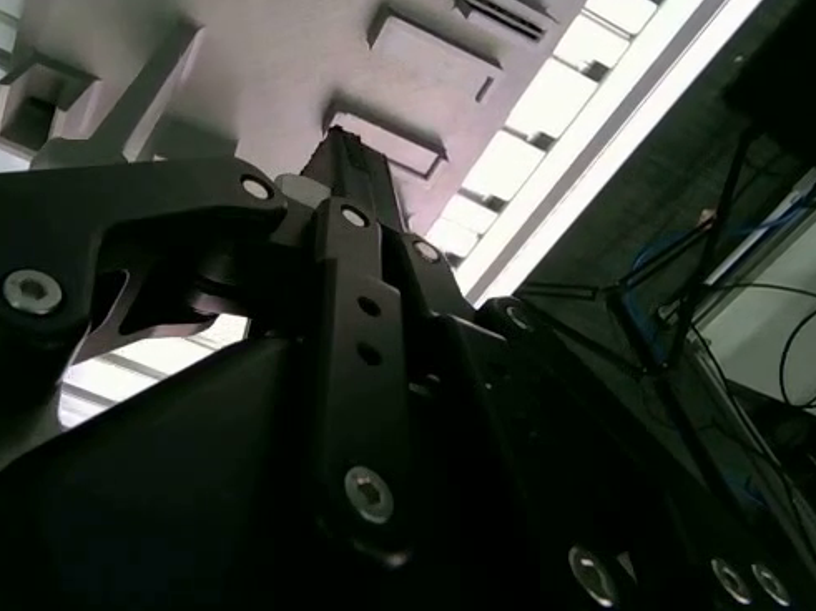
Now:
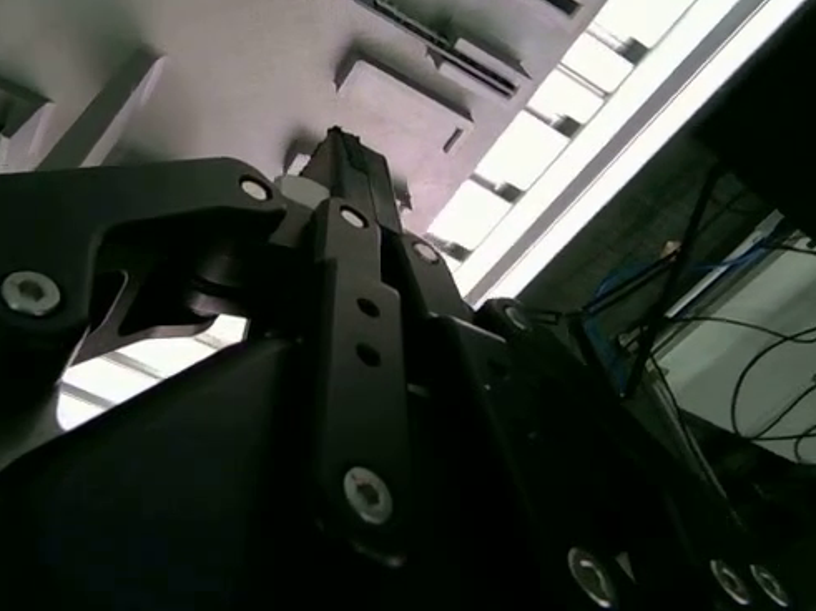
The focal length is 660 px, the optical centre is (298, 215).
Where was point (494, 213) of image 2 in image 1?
[528, 162]
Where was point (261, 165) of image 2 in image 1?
[301, 128]
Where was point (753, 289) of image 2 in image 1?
[794, 252]
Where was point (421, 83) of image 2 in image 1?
[450, 35]
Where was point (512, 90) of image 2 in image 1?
[540, 33]
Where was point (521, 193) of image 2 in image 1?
[553, 140]
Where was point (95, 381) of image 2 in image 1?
[150, 354]
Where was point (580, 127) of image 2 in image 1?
[608, 71]
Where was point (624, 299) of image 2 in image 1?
[661, 271]
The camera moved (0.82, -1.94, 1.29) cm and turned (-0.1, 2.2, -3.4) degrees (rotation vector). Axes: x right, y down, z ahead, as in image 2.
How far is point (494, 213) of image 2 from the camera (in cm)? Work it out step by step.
In image 1: (528, 162)
Lens distortion: small
Without the rotation = (528, 162) rotated by (0.1, -2.2, 3.4) degrees = (503, 174)
Parallax in y = 174 − 213 = -39 px
Pixels from centre = 174 − 215 = -41 px
Depth = (focal length × move down − pixels from centre × move ahead) ÷ parallax = (660 × (-1.94) − (-41) × 1.29) ÷ (-39) = (-1280.4 − (-52.89)) ÷ (-39) = -1227.51 ÷ (-39) = 31.5 cm
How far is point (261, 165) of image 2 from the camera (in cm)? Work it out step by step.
In image 1: (301, 128)
Lens distortion: small
Without the rotation = (301, 128) rotated by (0.1, -2.2, 3.4) degrees = (281, 126)
Parallax in y = 126 − 165 = -39 px
Pixels from centre = 126 − 215 = -89 px
Depth = (focal length × move down − pixels from centre × move ahead) ÷ parallax = (660 × (-1.94) − (-89) × 1.29) ÷ (-39) = (-1280.4 − (-114.81)) ÷ (-39) = -1165.59 ÷ (-39) = 29.9 cm
